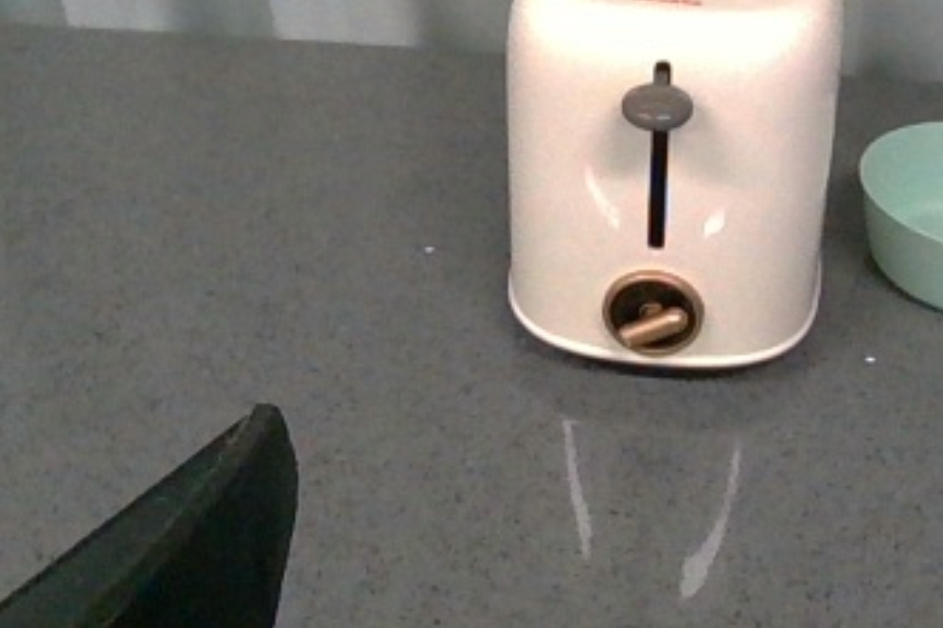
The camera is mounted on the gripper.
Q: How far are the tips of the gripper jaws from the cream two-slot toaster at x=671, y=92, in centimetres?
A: 29.2
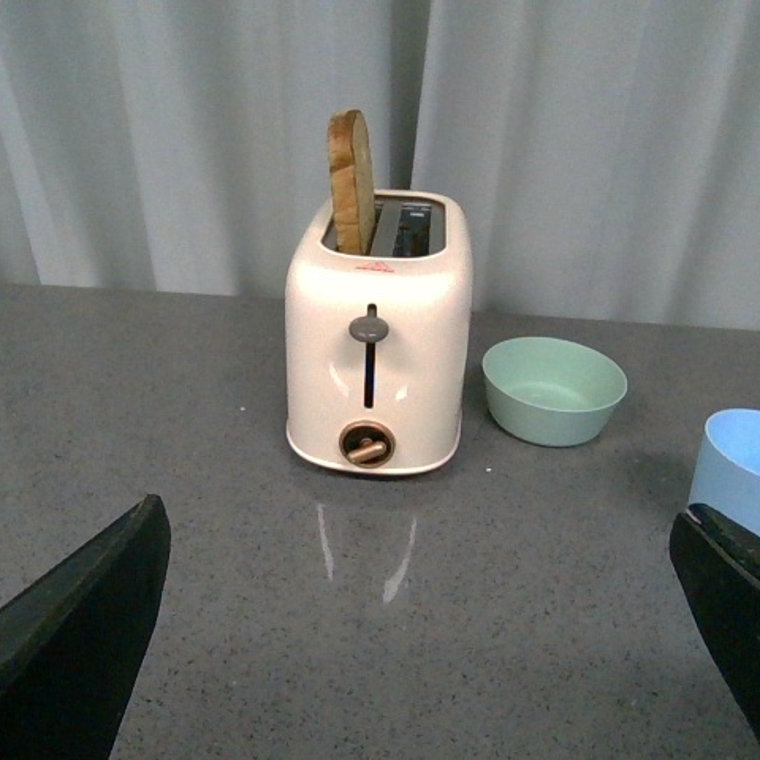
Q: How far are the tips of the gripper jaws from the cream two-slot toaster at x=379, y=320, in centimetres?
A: 29.3
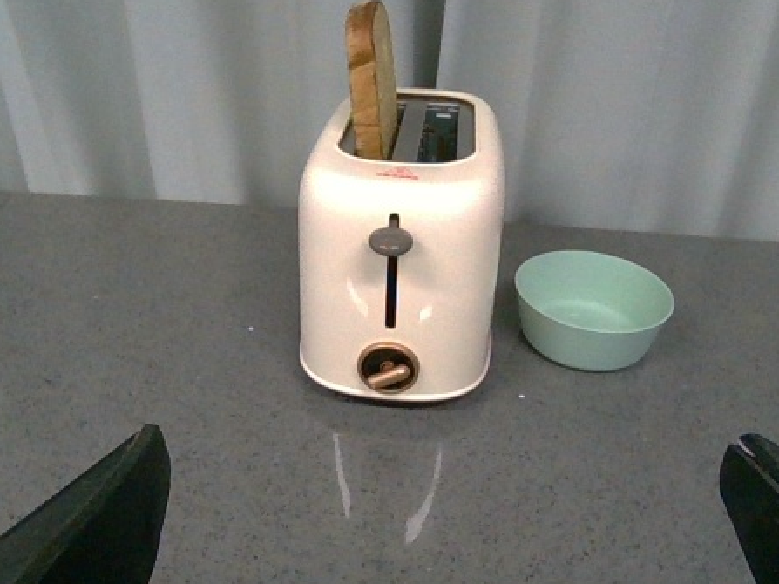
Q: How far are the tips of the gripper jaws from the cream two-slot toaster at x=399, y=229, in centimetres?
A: 29.6
